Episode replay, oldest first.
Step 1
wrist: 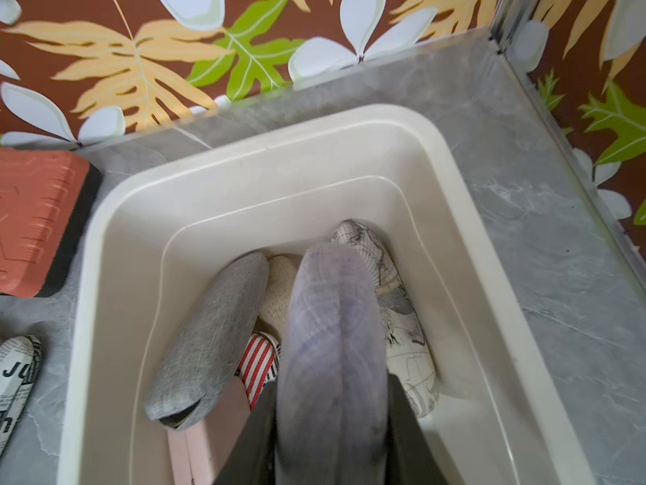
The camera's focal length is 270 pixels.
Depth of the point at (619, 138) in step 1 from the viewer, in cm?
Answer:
32.5
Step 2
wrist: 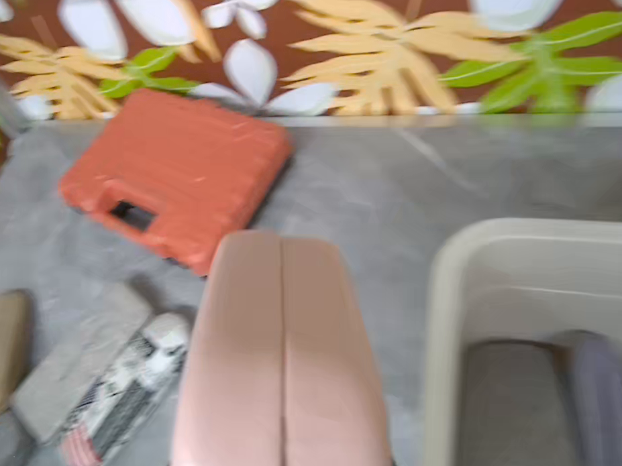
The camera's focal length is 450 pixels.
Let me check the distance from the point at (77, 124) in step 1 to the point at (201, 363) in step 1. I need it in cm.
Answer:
49.5
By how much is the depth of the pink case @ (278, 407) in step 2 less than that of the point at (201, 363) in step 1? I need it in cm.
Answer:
9.9
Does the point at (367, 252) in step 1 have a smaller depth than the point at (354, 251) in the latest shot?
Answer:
Yes
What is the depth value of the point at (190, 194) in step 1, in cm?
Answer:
19.0
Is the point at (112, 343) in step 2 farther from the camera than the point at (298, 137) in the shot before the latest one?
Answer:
Yes
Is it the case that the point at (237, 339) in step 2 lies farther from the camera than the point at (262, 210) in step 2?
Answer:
No
